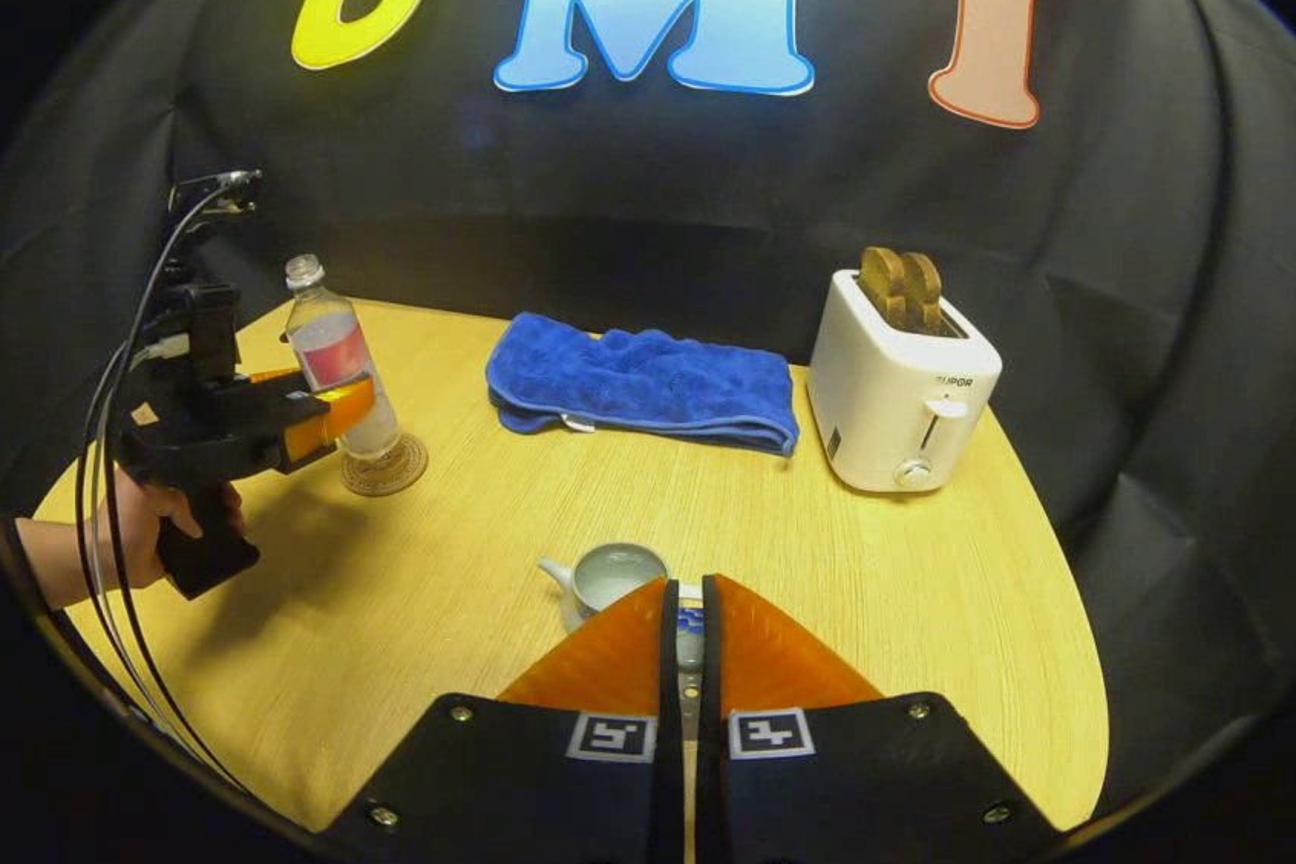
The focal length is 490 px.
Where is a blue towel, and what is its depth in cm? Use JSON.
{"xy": [687, 388], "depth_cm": 50.1}
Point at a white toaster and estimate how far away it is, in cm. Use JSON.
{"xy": [898, 385], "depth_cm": 36.1}
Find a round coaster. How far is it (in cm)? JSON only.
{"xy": [380, 477], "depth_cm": 38.0}
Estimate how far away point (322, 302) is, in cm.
29.1
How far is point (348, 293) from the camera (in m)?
0.665
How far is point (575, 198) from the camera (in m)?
0.543
